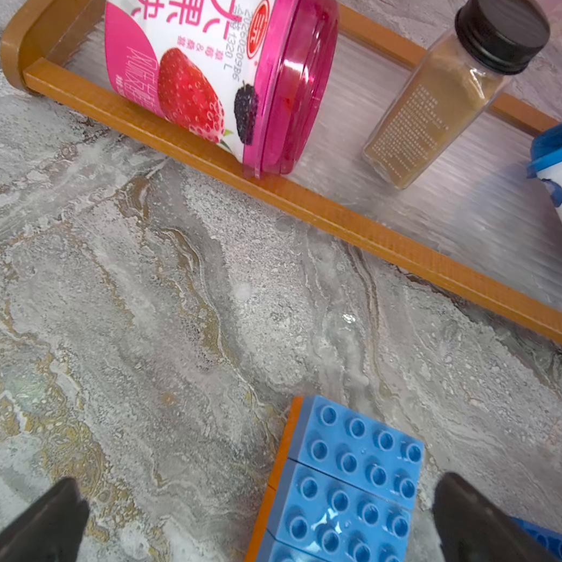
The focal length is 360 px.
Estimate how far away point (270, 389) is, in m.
0.219
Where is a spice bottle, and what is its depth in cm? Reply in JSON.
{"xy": [499, 34], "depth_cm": 16.7}
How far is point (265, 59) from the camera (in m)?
0.167
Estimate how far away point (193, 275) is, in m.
0.229
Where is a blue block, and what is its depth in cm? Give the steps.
Pixel: (341, 443)
Opposite edges: (297, 424), (419, 476)
Size in the image = √((419 - 297)² + (476 - 424)²) = 133 px
Actual size ≈ 6.6 cm
Depth = focal length × actual size / size in the image = 360 × 6.6 / 133 = 17.9 cm
